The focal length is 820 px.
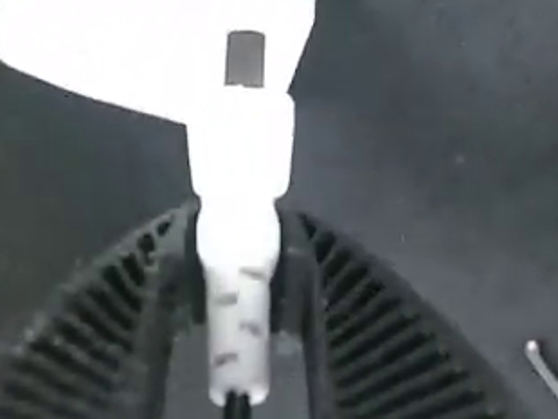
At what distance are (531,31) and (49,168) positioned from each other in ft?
0.336

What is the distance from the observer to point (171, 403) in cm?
22.7

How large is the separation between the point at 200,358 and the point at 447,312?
64 mm

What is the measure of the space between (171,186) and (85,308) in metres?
0.074

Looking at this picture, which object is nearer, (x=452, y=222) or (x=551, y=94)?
(x=551, y=94)

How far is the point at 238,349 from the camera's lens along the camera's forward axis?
0.124 m

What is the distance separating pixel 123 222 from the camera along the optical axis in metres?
0.185

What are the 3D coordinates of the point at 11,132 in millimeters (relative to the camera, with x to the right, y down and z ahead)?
(-56, -16, 170)

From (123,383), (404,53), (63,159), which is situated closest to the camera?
(123,383)

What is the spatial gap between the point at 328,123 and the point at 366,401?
7.9cm

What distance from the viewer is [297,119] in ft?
0.532

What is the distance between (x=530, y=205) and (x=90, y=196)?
0.309 ft

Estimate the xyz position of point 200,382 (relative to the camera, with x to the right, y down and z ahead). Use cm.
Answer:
(-2.0, 4.5, 22.1)

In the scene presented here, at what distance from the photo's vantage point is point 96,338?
3.92 inches

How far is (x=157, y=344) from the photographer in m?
0.105

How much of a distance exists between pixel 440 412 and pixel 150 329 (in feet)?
0.119

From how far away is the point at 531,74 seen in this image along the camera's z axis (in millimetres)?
151

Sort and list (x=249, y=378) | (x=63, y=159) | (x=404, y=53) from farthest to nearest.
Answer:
(x=63, y=159) > (x=404, y=53) > (x=249, y=378)

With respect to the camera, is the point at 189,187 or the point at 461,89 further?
the point at 189,187

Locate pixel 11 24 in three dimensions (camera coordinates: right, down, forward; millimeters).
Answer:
(-45, -31, 135)

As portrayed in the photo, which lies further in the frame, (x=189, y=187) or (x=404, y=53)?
(x=189, y=187)

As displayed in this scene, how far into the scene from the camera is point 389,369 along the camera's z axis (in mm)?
96

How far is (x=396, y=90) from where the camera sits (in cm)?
15.5
